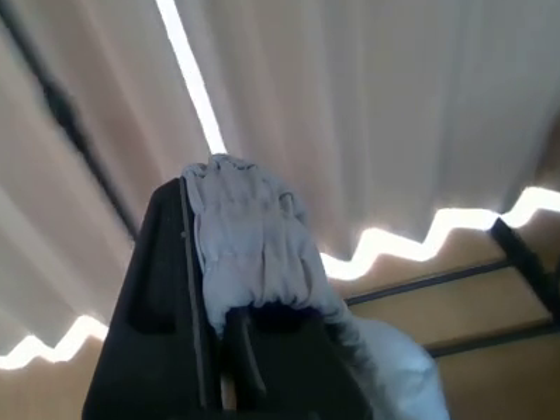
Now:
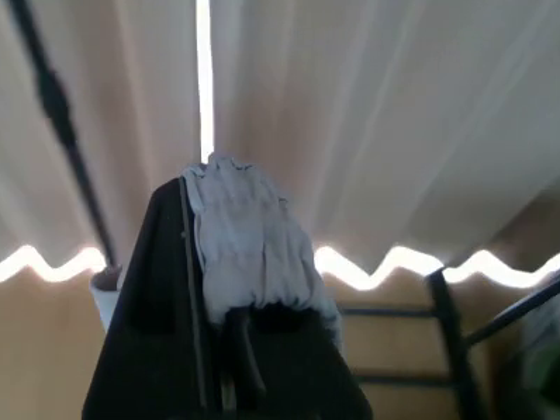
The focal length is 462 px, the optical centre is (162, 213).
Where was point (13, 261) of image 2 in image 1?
[74, 335]
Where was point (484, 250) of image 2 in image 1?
[531, 187]
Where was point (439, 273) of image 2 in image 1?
[499, 222]
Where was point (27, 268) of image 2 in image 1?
[90, 338]
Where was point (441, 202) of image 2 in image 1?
[465, 144]
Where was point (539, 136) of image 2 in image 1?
[529, 43]
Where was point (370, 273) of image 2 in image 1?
[422, 242]
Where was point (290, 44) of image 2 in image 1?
[261, 29]
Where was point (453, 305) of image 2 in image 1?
[526, 248]
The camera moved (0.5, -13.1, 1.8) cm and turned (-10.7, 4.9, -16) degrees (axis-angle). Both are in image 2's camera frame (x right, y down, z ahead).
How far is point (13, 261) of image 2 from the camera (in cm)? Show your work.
Same point in image 1: (74, 335)
Lens distortion: small
Without the rotation = (74, 335) rotated by (10.7, -4.9, 16) degrees = (17, 215)
Parallax in y = 215 - 261 = -46 px
Pixels from centre = 215 - 213 = 2 px
Depth = (focal length · move down - pixels from centre · move ahead) / parallax = (462 · (-13.1) - 2 · 1.8) / (-46) = (-6052.2 - 3.6) / (-46) = -6055.8 / (-46) = 131.6 cm
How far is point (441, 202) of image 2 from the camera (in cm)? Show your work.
Same point in image 1: (465, 144)
Lens distortion: small
Without the rotation = (465, 144) rotated by (10.7, -4.9, 16) degrees = (438, 140)
Parallax in y = 140 - 202 = -62 px
Pixels from centre = 140 - 213 = -73 px
Depth = (focal length · move down - pixels from centre · move ahead) / parallax = (462 · (-13.1) - (-73) · 1.8) / (-62) = (-6052.2 - (-131.4)) / (-62) = -5920.8 / (-62) = 95.5 cm
